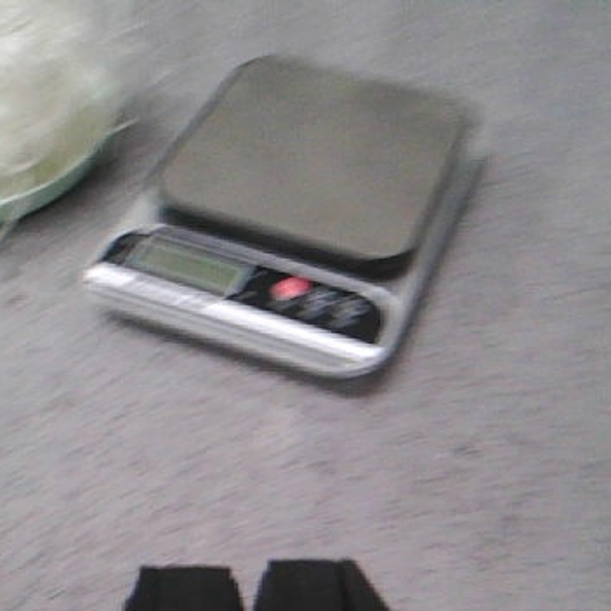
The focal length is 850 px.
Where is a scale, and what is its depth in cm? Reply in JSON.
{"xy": [282, 238], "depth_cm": 40.2}
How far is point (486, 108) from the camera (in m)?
0.536
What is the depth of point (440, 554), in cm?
33.0
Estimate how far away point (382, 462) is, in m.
0.358
